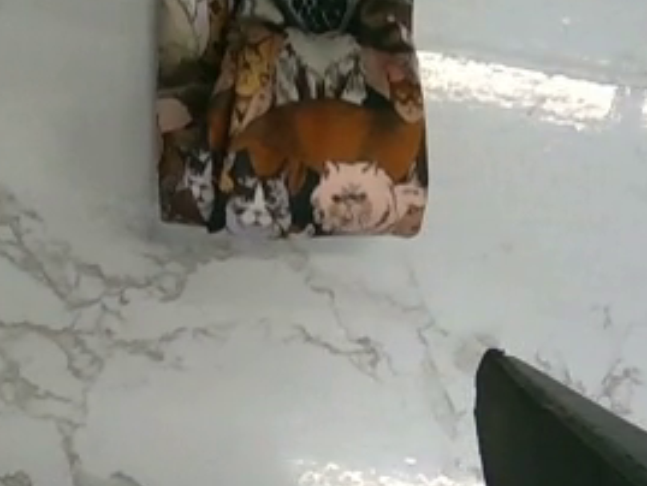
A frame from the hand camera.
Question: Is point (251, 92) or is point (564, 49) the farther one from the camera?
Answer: point (564, 49)

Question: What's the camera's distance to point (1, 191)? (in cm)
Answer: 23.8 centimetres

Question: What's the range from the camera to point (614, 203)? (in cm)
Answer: 27.0 centimetres

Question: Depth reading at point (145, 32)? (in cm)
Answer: 24.4 centimetres

